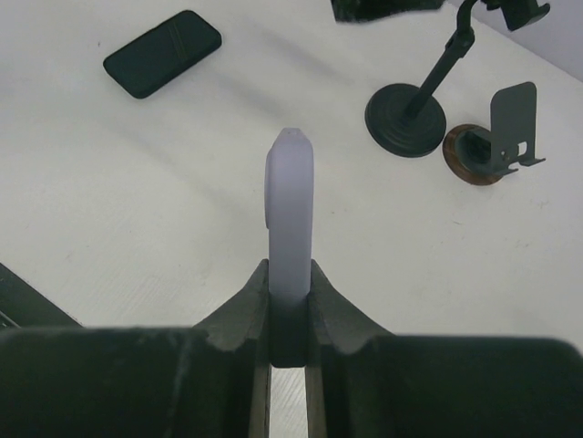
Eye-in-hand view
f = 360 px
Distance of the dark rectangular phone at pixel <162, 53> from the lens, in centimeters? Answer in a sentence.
In this image, the depth of the dark rectangular phone at pixel <162, 53> is roughly 46.5 centimeters.
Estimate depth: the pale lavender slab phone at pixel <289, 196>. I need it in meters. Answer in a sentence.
In camera coordinates, the pale lavender slab phone at pixel <289, 196> has a depth of 0.099 meters.
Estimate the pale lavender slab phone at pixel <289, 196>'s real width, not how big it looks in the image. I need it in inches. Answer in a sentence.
The pale lavender slab phone at pixel <289, 196> measures 0.5 inches across.
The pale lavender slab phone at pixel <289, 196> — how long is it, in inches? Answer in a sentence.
Based on the photo, the length of the pale lavender slab phone at pixel <289, 196> is estimated at 2.9 inches.
